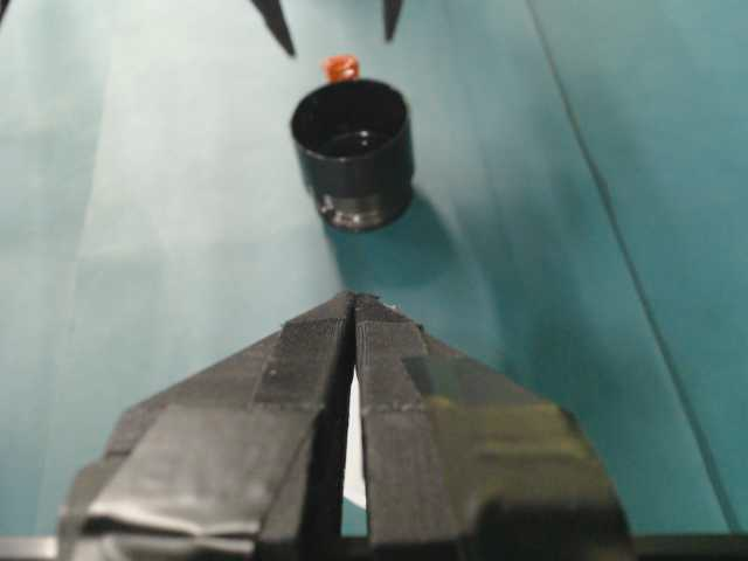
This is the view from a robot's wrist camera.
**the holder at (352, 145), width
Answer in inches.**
About 2.5 in, judging by the image.

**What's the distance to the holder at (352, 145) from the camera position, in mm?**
It's 483 mm away.

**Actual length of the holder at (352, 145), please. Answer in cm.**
Somewhere around 9.3 cm.

